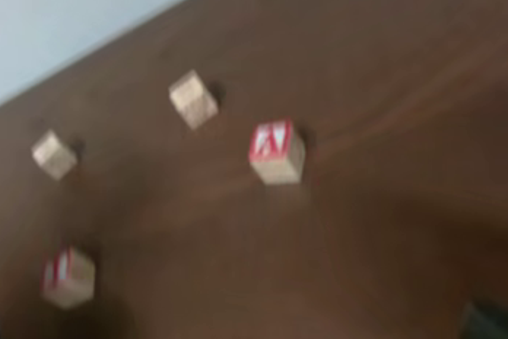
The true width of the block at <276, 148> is 41 mm.
